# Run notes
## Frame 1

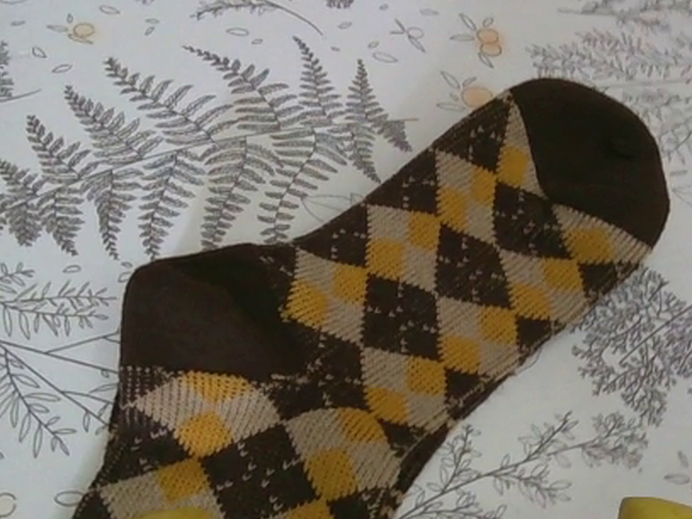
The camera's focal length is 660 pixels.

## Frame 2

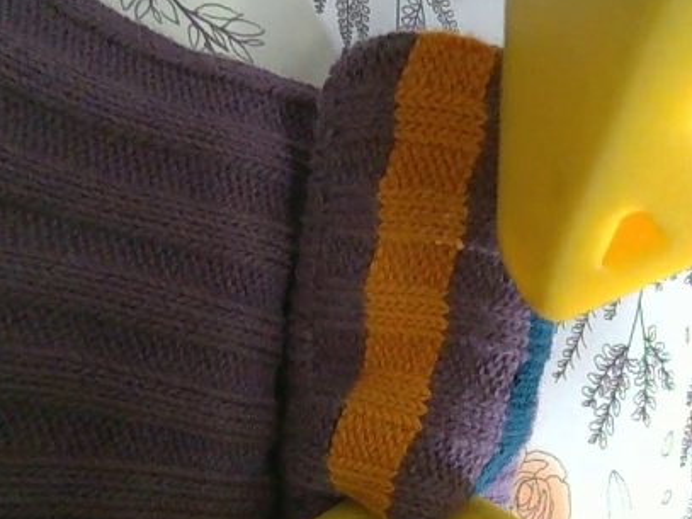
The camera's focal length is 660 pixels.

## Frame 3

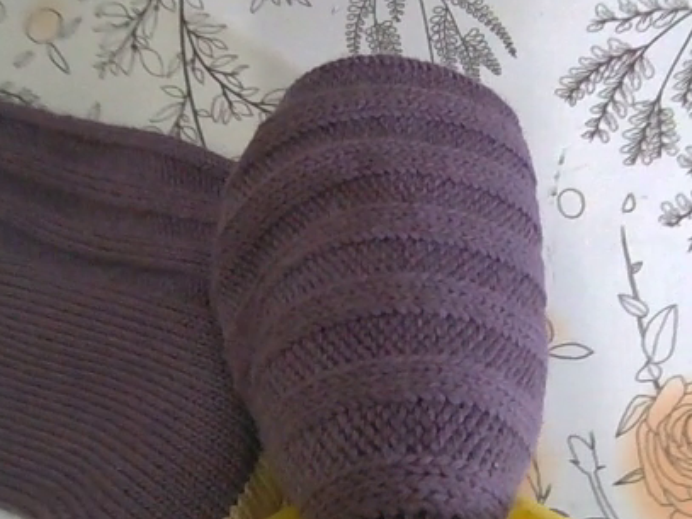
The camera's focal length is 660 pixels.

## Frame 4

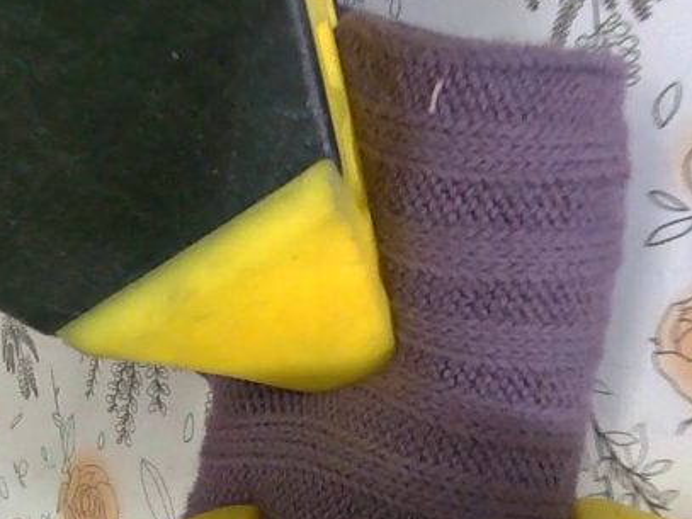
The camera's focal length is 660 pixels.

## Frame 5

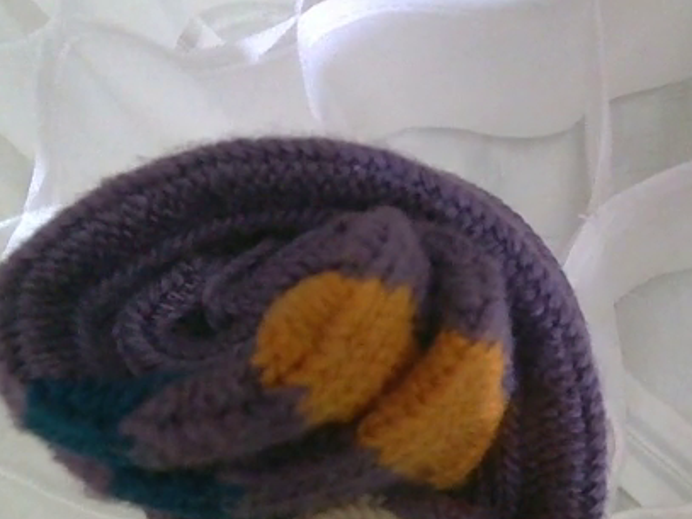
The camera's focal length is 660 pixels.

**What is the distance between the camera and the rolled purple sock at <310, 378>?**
Roughly 5.7 cm.

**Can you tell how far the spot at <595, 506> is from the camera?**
Roughly 6.2 cm.

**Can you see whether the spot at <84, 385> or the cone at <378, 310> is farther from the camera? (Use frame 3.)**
Farther: the spot at <84, 385>

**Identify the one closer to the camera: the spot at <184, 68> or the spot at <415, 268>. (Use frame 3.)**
The spot at <415, 268> is nearer the lens.

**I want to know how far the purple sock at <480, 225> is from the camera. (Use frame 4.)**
That's 7.8 cm.

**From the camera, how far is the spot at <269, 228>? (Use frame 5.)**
Approximately 6.6 cm.

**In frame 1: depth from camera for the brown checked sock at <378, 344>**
I'd estimate 19.6 cm.

